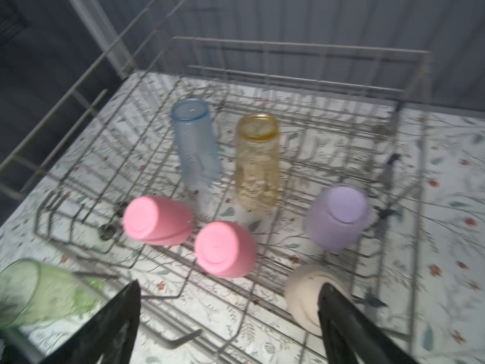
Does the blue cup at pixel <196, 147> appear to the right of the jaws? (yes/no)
No.
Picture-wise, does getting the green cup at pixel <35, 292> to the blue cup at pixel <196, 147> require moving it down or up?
Up.
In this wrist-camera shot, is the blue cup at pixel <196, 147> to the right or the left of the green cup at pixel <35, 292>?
Right.
